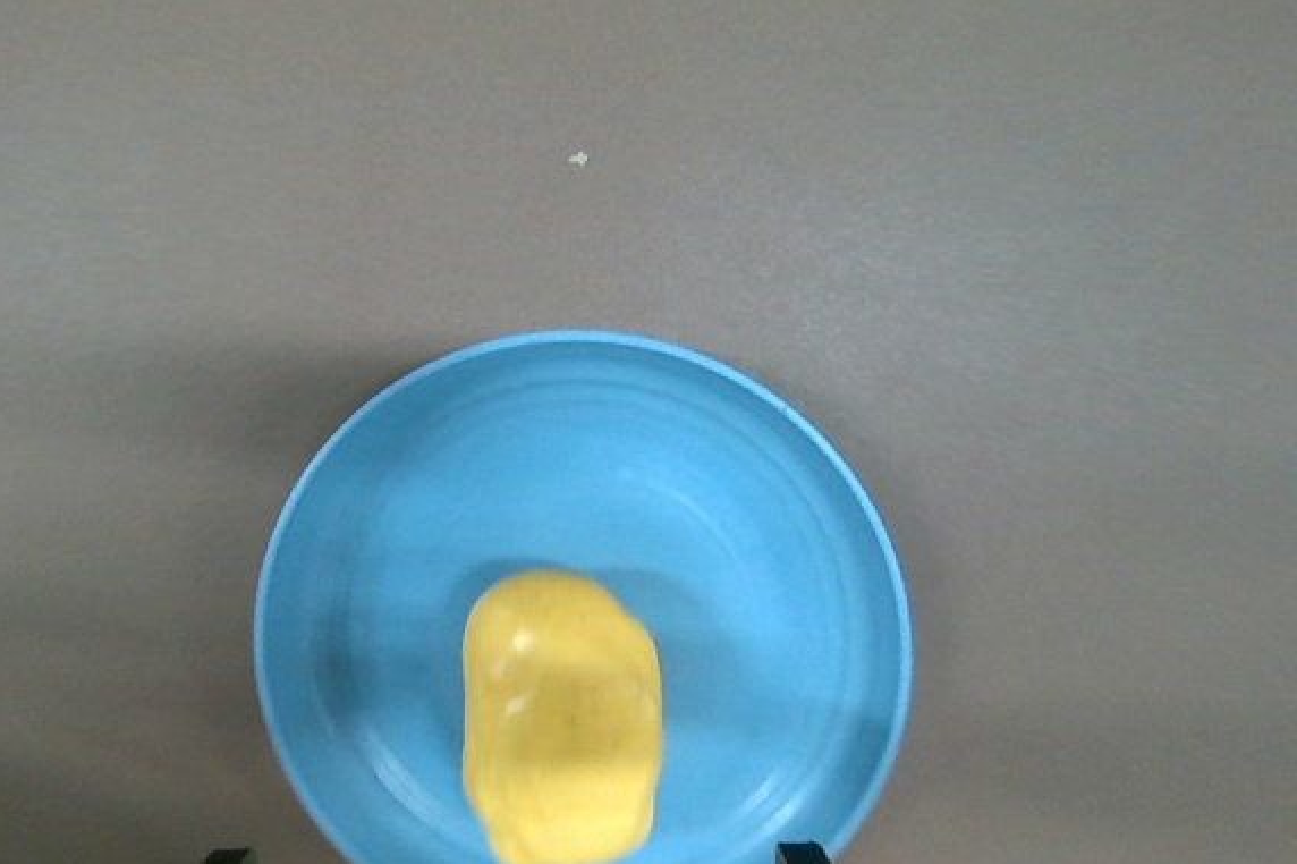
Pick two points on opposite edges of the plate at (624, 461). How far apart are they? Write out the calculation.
True size ≈ 20.0 cm
Edges: (341, 849), (822, 439)
Apparent size = √((822 − 341)² + (849 − 439)²) = 632 px
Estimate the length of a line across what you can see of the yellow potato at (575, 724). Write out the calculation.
True size ≈ 5.6 cm
Edges: (465, 724), (660, 724)
Apparent size = 660 − 465 = 195 px
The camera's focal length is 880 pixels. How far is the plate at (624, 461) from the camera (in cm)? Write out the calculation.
Distance from the camera = focal length × true size ÷ apparent size = 880 × 20.0 ÷ 632 = 27.8 cm
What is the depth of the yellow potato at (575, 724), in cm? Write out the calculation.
Distance from the camera = focal length × true size ÷ apparent size = 880 × 5.6 ÷ 195 = 25.3 cm
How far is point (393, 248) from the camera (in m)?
0.268
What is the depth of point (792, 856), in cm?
14.2
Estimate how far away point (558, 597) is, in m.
0.254
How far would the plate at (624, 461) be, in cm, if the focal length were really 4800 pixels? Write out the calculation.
Distance from the camera = focal length × true size ÷ apparent size = 4800 × 20.0 ÷ 632 = 151.9 cm
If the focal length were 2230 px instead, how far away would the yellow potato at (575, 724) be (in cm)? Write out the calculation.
Distance from the camera = focal length × true size ÷ apparent size = 2230 × 5.6 ÷ 195 = 64.0 cm
